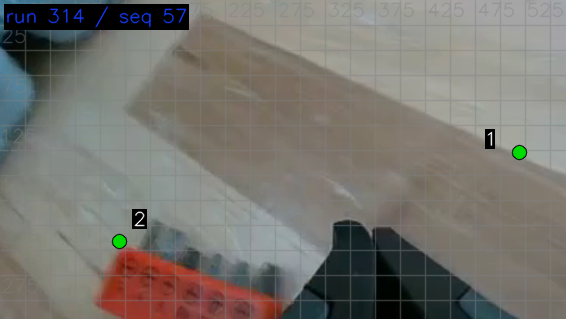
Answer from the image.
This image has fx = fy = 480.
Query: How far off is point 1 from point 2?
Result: 11 centimetres.
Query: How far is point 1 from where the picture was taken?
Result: 11 centimetres.
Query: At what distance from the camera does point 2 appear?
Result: 15 centimetres.
